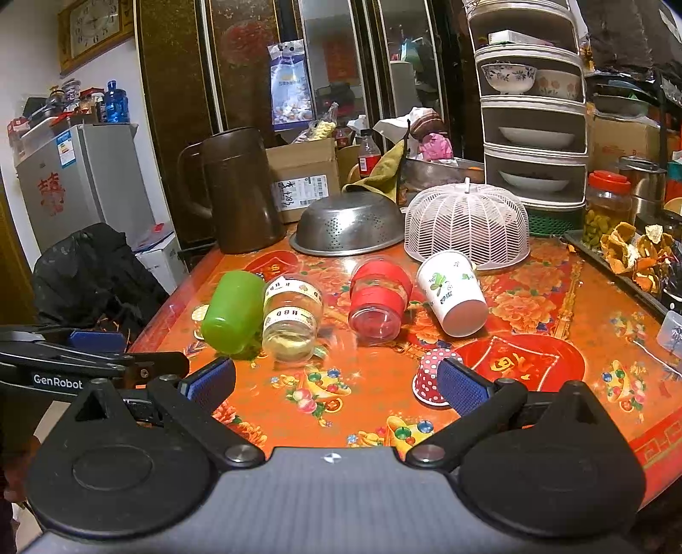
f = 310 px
the green plastic cup located at (x=233, y=311) camera depth: 32.5 centimeters
nearest to cam (the white paper cup located at (x=452, y=292)|the point at (x=132, y=135)): The white paper cup located at (x=452, y=292)
sensor-to-point at (x=558, y=333) distance: 28.4 centimeters
